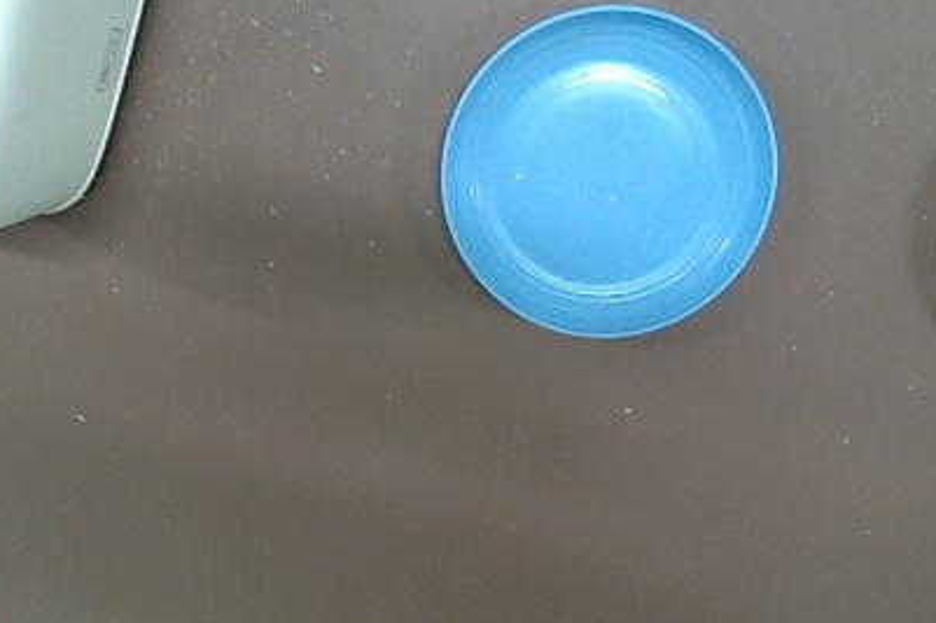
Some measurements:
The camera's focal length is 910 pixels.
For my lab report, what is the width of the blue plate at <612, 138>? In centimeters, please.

around 19.9 centimeters

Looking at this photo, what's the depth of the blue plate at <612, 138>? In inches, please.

around 21.6 inches

